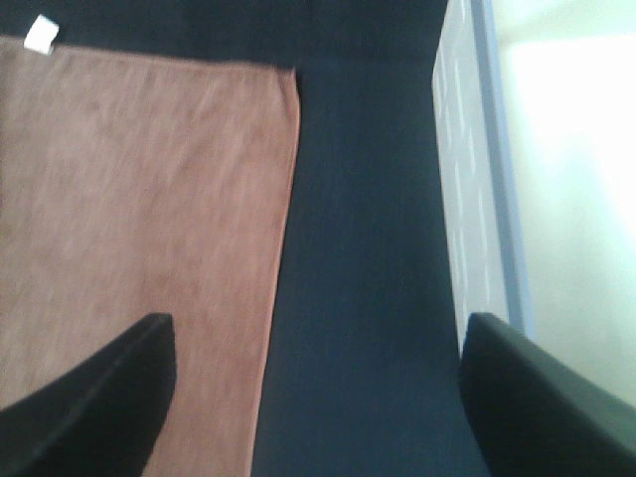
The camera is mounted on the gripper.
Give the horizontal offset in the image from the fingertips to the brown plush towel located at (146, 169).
The off-center distance of the brown plush towel located at (146, 169) from the gripper centerline is 12.2 cm to the left.
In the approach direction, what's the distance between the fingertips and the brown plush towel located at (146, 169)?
The remaining forward travel before the fingers are even with the brown plush towel located at (146, 169) is 26.2 cm.
